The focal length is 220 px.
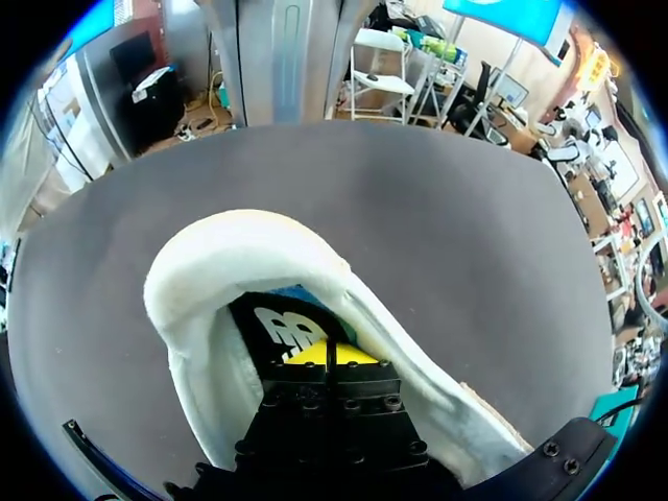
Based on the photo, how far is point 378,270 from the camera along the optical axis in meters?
0.168

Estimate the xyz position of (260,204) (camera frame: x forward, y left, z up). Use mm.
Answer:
(181, 62, 44)

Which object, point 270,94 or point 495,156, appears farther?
point 270,94

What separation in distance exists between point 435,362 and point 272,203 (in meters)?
0.187

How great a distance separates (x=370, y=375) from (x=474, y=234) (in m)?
0.198

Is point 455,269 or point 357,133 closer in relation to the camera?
point 455,269

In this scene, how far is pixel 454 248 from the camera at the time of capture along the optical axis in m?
0.188

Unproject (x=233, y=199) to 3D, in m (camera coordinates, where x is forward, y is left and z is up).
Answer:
(0.179, 0.089, 0.049)

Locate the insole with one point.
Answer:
[284,326]

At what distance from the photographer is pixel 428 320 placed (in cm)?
15.6

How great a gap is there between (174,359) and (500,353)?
0.798ft

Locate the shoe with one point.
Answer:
(209, 272)

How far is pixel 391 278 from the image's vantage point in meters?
0.167

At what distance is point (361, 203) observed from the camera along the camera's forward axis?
0.637ft

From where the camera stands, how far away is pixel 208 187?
182 mm

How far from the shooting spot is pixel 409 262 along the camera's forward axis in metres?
0.175

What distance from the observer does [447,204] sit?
21.2cm

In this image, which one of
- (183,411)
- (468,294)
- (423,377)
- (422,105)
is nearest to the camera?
(423,377)

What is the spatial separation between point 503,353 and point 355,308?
186mm
